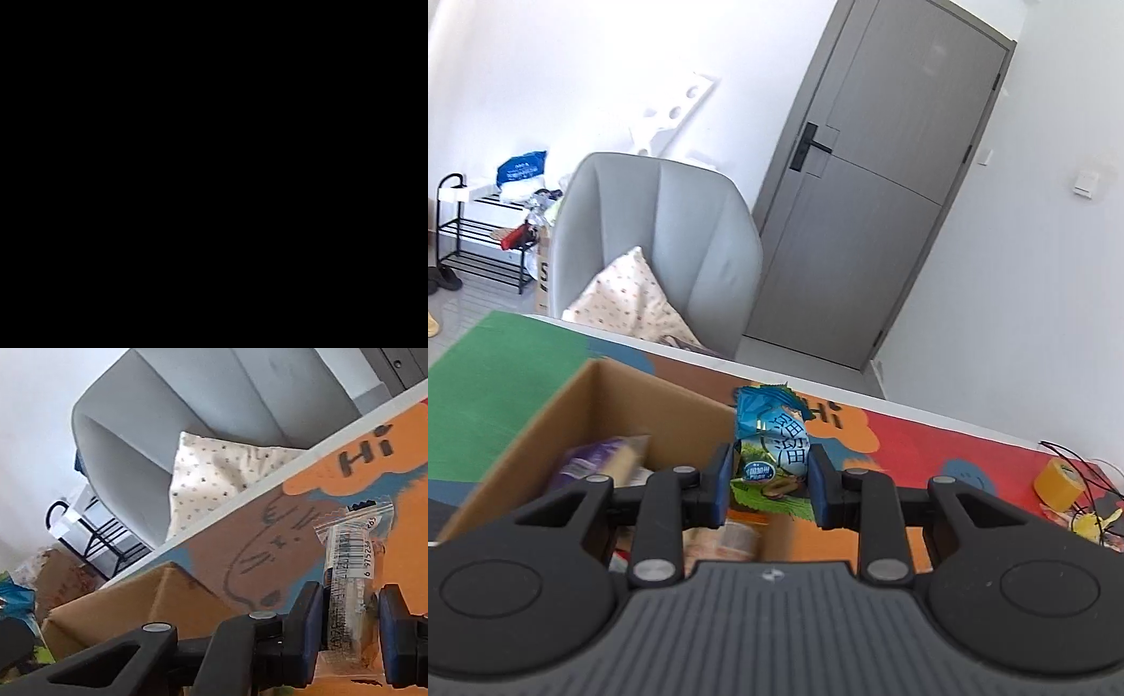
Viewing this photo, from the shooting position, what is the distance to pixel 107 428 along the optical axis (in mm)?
854

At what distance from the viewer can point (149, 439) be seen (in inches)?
34.22

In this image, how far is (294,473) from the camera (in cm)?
45.3

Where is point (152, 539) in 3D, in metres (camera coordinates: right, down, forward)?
(-0.105, 0.029, 0.823)

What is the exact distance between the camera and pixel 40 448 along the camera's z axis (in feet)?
7.359

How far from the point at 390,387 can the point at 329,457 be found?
154.2 cm

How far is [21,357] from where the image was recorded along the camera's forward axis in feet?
6.419

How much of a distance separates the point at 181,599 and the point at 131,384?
2.307 feet

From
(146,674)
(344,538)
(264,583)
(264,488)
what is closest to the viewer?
(146,674)

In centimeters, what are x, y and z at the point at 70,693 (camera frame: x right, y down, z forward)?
(-2.4, 2.7, 7.1)

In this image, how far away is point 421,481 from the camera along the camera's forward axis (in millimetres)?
319

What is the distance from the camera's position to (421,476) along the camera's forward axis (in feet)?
1.060

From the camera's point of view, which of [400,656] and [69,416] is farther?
[69,416]

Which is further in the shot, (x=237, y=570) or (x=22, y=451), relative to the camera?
(x=22, y=451)

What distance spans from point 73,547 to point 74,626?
2.150m

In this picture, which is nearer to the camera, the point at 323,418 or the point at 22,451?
the point at 323,418

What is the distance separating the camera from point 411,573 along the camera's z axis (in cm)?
27.2

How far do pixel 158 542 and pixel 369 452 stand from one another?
498 mm

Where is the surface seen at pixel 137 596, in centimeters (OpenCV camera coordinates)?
(-4.8, 4.5, 29.2)

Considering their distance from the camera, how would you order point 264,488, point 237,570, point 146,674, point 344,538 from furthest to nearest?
point 264,488 > point 237,570 > point 344,538 > point 146,674

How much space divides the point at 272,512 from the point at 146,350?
0.588 m

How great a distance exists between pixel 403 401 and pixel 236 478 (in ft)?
1.535

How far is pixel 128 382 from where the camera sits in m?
0.878
